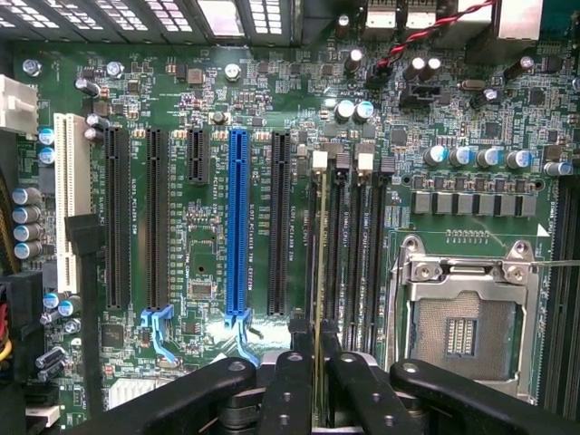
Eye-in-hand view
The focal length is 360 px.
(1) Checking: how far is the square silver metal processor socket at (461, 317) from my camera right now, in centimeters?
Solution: 18.3 centimeters
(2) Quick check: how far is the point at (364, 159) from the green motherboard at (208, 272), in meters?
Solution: 0.097 meters
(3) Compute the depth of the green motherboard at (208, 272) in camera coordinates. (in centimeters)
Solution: 18.6 centimeters
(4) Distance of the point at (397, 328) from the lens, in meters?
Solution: 0.185 meters
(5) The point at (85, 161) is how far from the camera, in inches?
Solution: 7.0 inches
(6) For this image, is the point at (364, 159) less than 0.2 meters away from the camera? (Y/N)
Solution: Y
